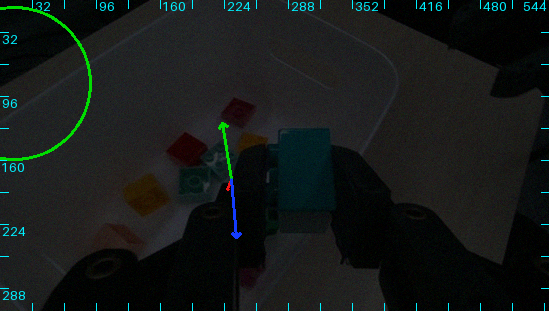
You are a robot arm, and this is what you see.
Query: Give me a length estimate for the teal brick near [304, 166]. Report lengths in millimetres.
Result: 36 mm
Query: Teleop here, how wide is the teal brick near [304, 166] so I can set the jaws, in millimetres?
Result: 17 mm
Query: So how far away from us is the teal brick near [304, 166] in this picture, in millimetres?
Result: 90 mm
